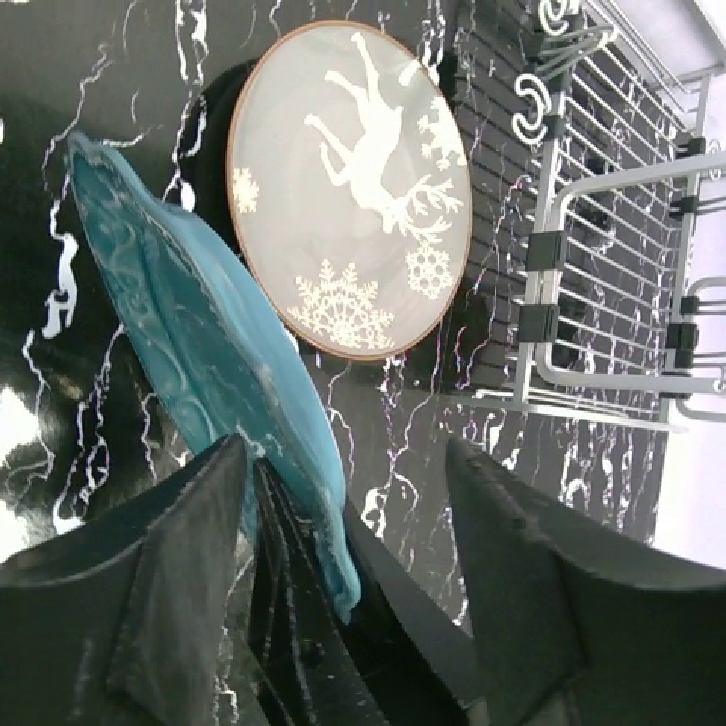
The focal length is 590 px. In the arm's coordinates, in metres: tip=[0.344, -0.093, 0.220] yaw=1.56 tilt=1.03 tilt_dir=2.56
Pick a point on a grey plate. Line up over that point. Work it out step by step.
Grey plate: pixel (350, 173)
Spot straight below the gripper: (80, 383)
Gap right in the picture ~ 0.165 m
Gap up in the picture ~ 0.135 m
Picture right, in the arm's axes = (cos(yaw), sin(yaw)) = (cos(1.56), sin(1.56)) = (0.011, 1.000)
Picture up, in the arm's axes = (-sin(yaw), cos(yaw)) = (-1.000, 0.011)
Move = gap right * picture right + gap up * picture up = 0.165 * (0.011, 1.000) + 0.135 * (-1.000, 0.011) = (-0.133, 0.166) m
Target = tip + move = (0.344, -0.093) + (-0.133, 0.166) = (0.211, 0.073) m
Length of the move = sqrt((-0.133)**2 + 0.166**2) = 0.213 m
Lined up already (within 0.02 m)? 0.213 >= 0.02, so no
